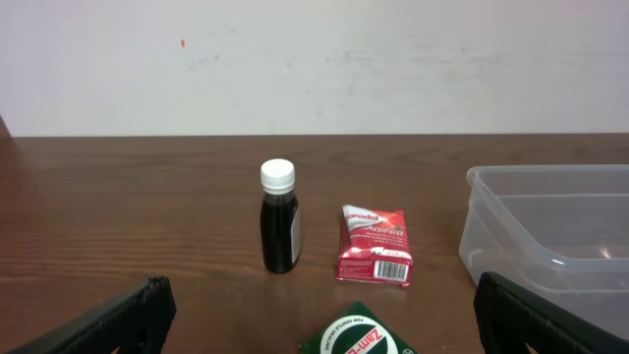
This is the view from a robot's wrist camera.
the container at <546, 230> approach-axis distance ahead of gripper	0.203 meters
depth at the bottle	0.293 meters
the bottle offset left or right of the gripper	Left: 0.033 meters
lateral correction for the container at <546, 230>	Right
